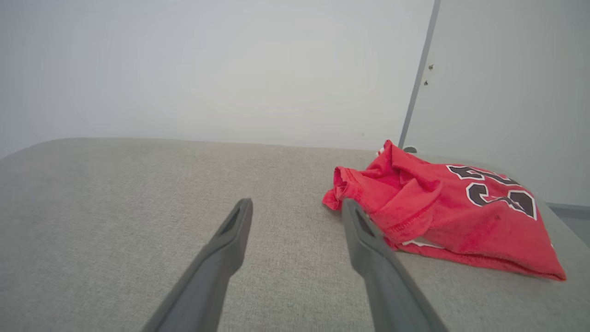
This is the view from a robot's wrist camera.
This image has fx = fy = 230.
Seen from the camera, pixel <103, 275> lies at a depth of 22 centimeters.
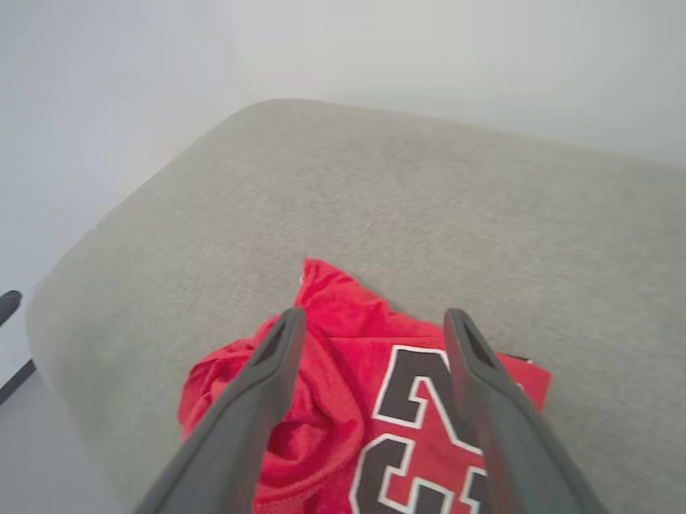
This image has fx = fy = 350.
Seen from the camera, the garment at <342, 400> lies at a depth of 18 centimeters.
